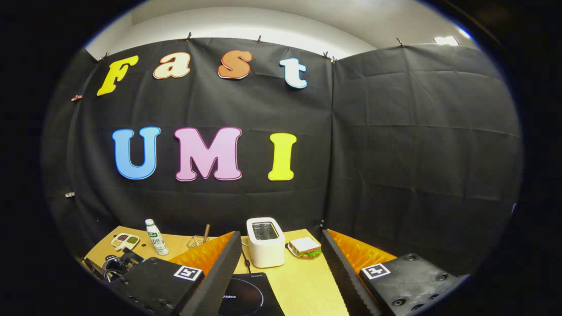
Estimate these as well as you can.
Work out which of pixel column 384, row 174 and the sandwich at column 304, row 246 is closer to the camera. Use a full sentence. Depth-wise, of pixel column 384, row 174 and the sandwich at column 304, row 246, the nearer is the sandwich at column 304, row 246.
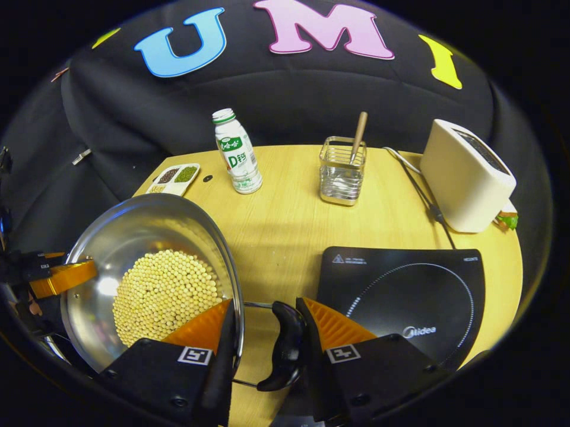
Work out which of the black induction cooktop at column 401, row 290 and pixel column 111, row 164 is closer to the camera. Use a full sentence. Depth-wise, of the black induction cooktop at column 401, row 290 and pixel column 111, row 164, the nearer is the black induction cooktop at column 401, row 290.
